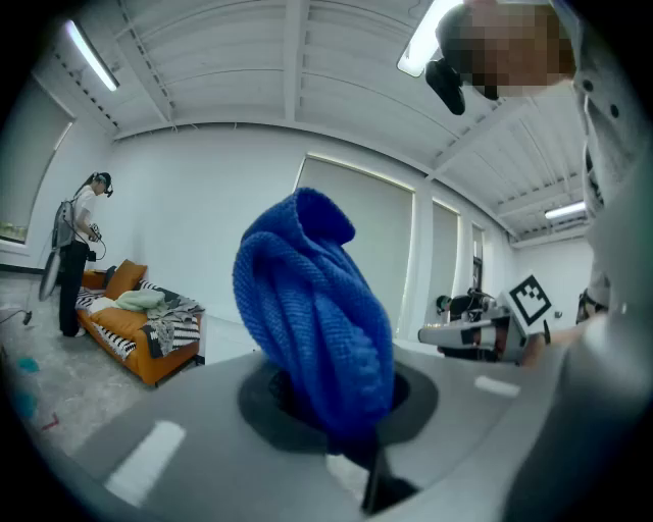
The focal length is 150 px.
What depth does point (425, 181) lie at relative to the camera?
1.88 meters

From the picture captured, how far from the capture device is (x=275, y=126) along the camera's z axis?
1522mm

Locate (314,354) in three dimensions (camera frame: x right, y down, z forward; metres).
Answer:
(-0.006, 0.037, 0.055)

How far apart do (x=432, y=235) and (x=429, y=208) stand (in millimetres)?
380

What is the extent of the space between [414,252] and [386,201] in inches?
29.31

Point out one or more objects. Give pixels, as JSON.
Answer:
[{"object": "cloth", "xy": [318, 327]}]

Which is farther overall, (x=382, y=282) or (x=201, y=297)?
(x=382, y=282)

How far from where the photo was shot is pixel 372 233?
5.770ft

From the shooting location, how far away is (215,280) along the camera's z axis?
47.55 inches

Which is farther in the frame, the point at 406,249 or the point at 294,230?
the point at 406,249

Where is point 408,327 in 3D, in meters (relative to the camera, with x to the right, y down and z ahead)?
(0.902, 0.763, 1.553)

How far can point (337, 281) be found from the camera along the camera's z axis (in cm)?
6.4

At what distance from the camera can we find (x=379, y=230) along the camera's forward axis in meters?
1.78

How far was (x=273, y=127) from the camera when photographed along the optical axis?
1.52m

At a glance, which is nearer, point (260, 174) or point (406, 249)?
point (260, 174)

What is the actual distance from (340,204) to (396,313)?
145.5 cm

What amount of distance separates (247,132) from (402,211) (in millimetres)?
2243

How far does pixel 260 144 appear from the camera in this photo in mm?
1457
